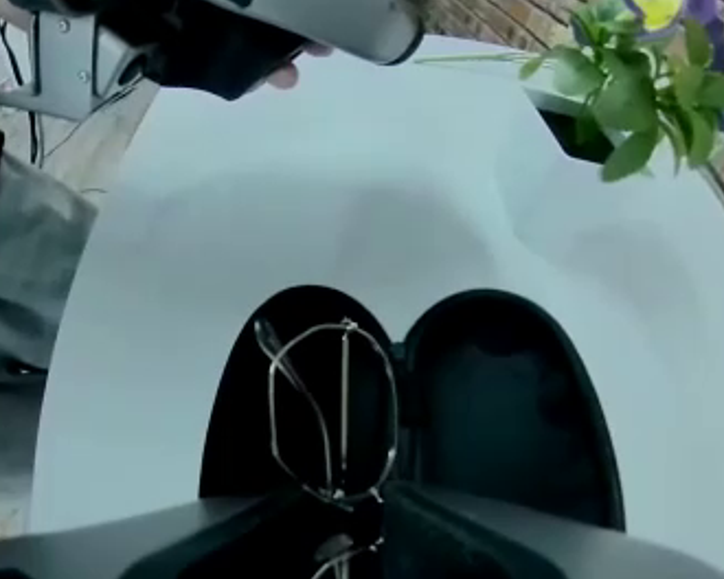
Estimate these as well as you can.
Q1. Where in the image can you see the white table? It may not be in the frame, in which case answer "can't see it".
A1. (205,233)

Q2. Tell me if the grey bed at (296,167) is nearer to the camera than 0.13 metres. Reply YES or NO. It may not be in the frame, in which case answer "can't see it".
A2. can't see it

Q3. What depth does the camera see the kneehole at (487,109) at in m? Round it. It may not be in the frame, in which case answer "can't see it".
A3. can't see it

